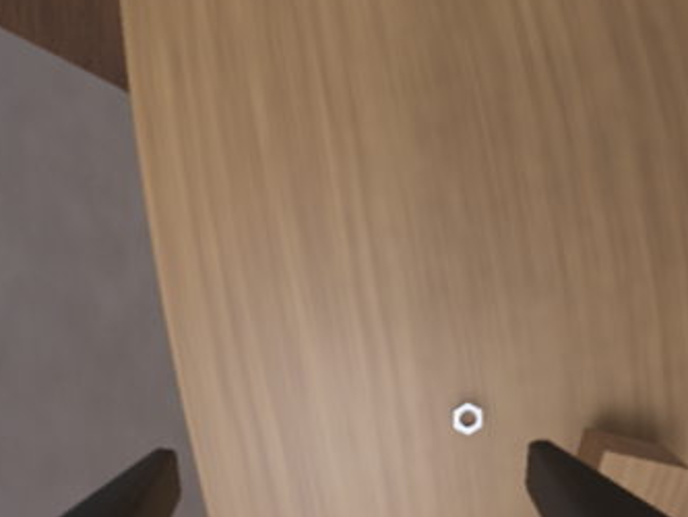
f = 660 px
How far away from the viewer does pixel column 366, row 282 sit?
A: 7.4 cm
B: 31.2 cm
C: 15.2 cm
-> B
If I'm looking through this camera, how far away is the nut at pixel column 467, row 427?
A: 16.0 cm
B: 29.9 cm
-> B
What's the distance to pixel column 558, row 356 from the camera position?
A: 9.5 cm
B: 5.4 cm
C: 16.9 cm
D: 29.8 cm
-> D
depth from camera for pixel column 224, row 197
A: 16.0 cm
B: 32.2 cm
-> B
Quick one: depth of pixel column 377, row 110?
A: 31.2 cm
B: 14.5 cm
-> A
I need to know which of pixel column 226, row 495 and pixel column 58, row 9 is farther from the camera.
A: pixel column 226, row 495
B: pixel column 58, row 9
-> B
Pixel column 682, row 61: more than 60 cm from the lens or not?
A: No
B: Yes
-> A
